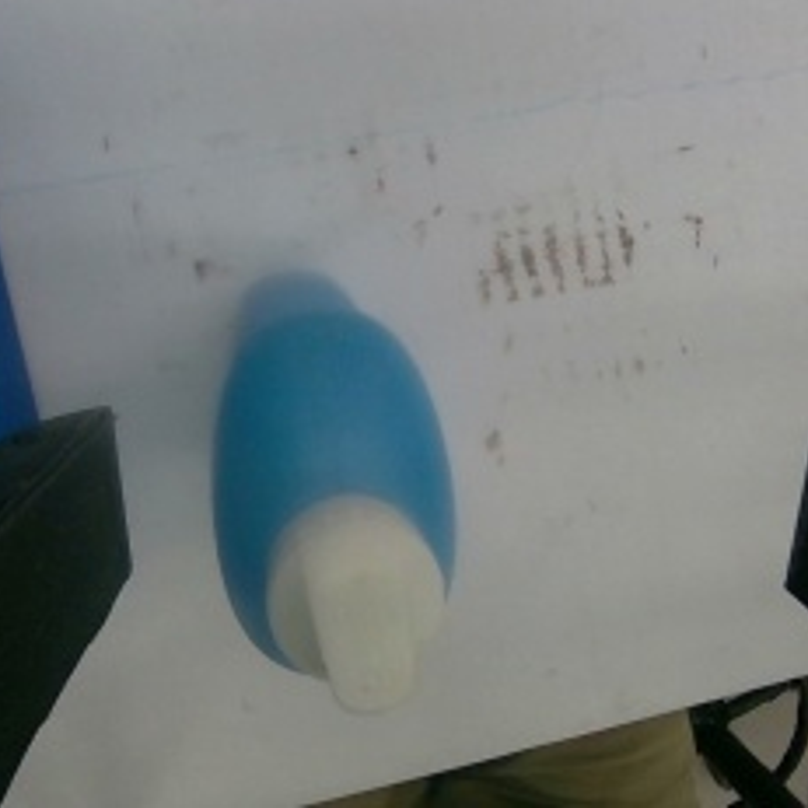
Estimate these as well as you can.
open gripper how much for the white cap? (in inches) Answer in JSON.
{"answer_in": 1.2}
Tell me the distance from the viewpoint to the bottle at (x=334, y=487). (in inches) Answer in JSON.
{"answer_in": 5.9}
